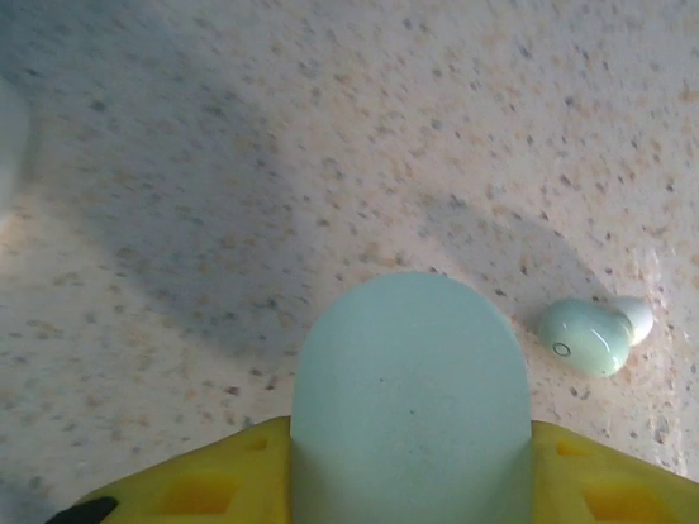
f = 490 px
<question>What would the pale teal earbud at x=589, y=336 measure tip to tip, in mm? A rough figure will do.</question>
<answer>25 millimetres</answer>
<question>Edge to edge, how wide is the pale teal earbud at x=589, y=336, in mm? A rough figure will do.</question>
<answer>17 millimetres</answer>
